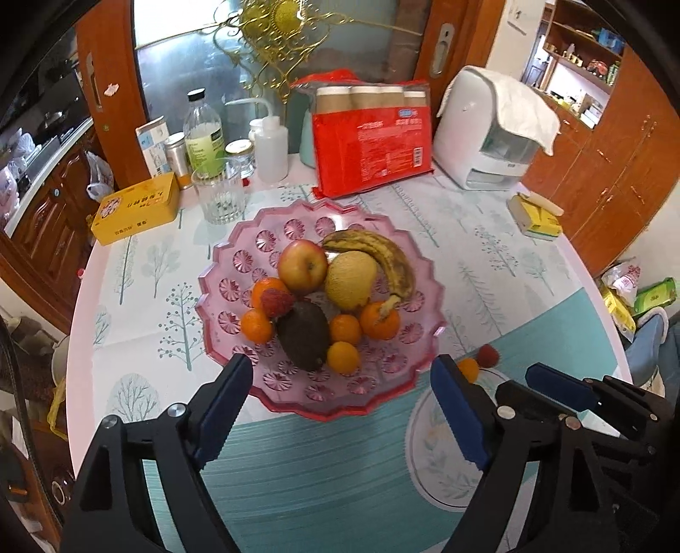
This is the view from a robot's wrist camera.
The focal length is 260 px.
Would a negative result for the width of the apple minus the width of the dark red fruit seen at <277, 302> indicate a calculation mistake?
yes
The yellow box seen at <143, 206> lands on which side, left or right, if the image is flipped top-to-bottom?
left
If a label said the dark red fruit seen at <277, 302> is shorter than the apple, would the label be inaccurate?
no
